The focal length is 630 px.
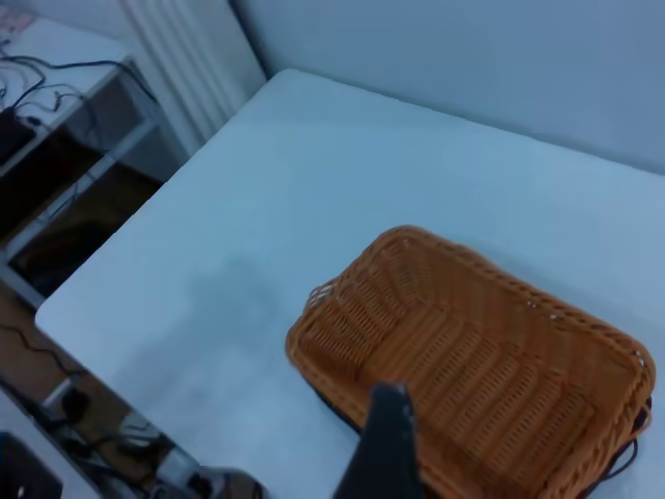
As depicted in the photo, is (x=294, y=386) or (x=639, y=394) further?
(x=294, y=386)

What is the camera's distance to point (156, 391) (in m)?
0.80

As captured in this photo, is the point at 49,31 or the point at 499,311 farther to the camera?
the point at 49,31

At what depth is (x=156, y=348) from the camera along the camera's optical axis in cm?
84.3

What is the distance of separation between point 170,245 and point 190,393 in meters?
0.26

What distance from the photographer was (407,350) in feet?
2.26

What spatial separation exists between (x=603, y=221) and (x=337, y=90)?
48.7 centimetres

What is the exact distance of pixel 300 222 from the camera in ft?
2.96

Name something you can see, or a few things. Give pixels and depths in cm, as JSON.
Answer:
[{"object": "brown basket", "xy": [488, 364], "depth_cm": 64.9}]

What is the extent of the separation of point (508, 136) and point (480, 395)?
40.7 cm

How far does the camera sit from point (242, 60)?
1.14 meters

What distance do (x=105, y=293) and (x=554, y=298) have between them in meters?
0.64

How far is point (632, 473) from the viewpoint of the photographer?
1.939ft

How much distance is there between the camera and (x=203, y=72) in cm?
114.2

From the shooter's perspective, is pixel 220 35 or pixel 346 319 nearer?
pixel 346 319

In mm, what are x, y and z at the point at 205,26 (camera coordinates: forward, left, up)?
(1059, 202, 381)

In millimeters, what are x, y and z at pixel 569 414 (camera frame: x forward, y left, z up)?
(603, -230, -151)

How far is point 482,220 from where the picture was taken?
2.660ft
